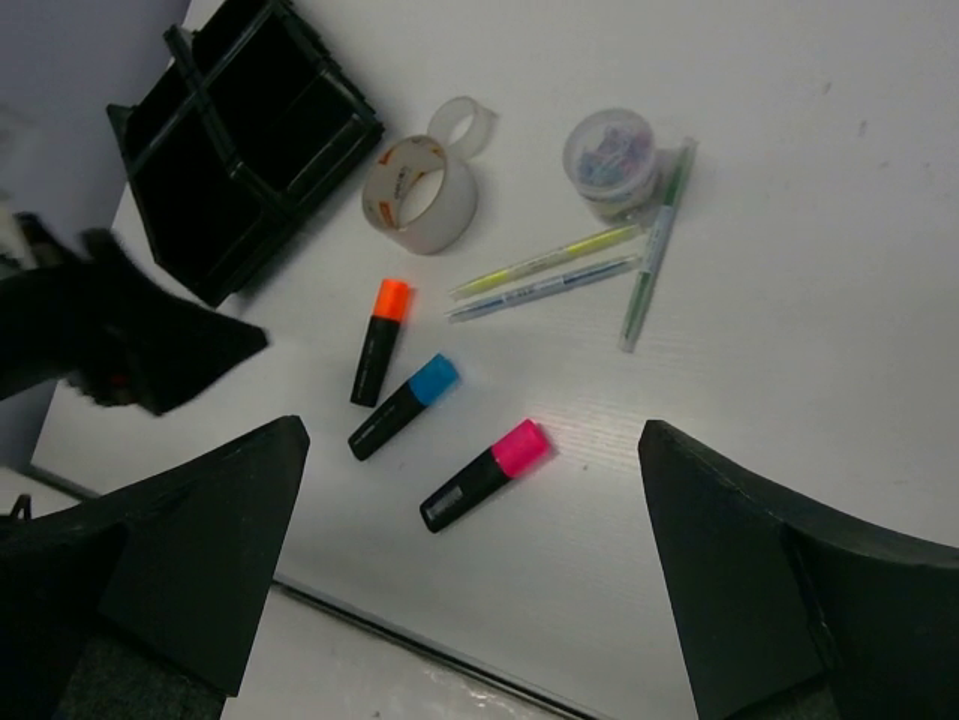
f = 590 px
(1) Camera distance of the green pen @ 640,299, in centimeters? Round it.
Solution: It's about 38 centimeters away.
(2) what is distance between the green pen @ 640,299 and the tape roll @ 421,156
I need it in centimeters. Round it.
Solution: ~23 centimeters
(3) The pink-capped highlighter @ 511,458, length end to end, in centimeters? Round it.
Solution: I make the pink-capped highlighter @ 511,458 about 11 centimeters.
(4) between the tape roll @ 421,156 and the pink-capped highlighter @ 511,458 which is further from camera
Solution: The tape roll is the farther one.
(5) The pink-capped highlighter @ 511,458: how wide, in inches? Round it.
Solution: That'd be about 1 inch.
